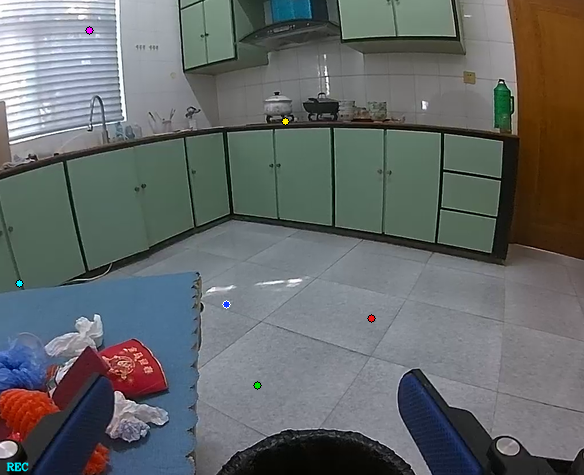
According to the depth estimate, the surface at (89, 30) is 2.05 metres from the camera.
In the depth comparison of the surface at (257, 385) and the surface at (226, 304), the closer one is the surface at (257, 385).
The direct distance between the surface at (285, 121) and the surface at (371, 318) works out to 1.73 metres.
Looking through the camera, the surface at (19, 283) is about 1.50 metres away.
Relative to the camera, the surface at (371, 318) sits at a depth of 1.47 metres.
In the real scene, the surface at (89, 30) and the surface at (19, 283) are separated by 1.97 metres, point to point.
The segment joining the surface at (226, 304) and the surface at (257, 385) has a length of 0.58 metres.
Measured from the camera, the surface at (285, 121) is 2.62 metres away.
